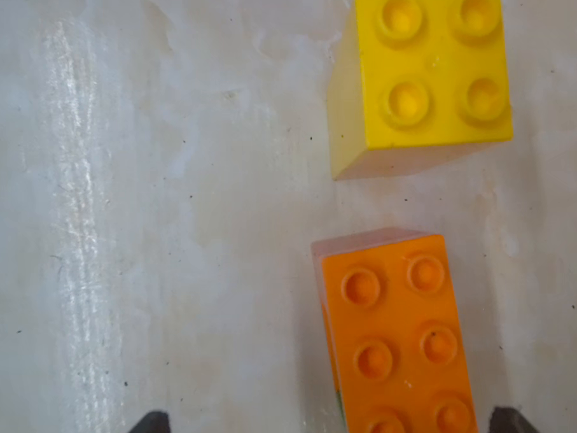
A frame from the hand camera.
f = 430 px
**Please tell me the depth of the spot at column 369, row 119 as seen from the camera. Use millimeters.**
90 mm.

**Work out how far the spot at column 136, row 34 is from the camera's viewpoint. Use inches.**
6.4 in.

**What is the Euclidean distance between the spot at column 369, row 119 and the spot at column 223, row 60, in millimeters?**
91 mm.

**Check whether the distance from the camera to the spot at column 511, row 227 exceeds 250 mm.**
No.

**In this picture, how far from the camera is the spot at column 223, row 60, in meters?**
0.163 m.

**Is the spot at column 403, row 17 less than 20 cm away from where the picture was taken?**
Yes.

